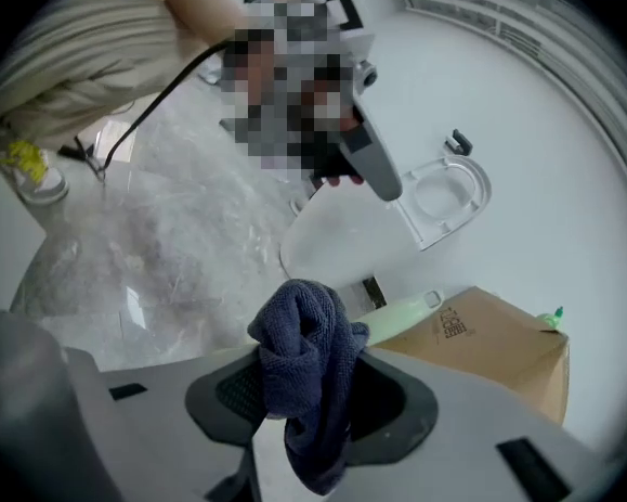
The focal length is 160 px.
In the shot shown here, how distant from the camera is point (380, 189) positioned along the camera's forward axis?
139 millimetres

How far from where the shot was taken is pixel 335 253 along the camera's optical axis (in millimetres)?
475

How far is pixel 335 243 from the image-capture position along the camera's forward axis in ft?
1.503

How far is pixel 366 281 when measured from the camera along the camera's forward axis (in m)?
1.105

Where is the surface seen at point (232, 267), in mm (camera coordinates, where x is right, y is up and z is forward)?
(-233, -44, 438)

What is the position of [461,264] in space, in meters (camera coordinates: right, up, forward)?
(0.873, -0.062, 0.766)

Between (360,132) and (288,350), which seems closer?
(288,350)

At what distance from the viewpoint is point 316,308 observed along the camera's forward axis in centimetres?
8.8

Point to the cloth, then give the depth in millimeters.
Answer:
(304, 364), 65 millimeters

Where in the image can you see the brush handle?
(404,311)

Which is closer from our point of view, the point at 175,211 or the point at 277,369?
the point at 277,369

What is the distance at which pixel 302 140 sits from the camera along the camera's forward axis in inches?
4.98

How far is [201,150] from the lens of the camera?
0.567 meters

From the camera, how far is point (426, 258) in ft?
2.925

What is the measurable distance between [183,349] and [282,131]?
394 mm

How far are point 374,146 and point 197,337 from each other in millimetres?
425

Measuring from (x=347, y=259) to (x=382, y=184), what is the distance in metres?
0.351

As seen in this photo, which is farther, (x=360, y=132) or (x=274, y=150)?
(x=274, y=150)

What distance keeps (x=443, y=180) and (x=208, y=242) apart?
1042mm
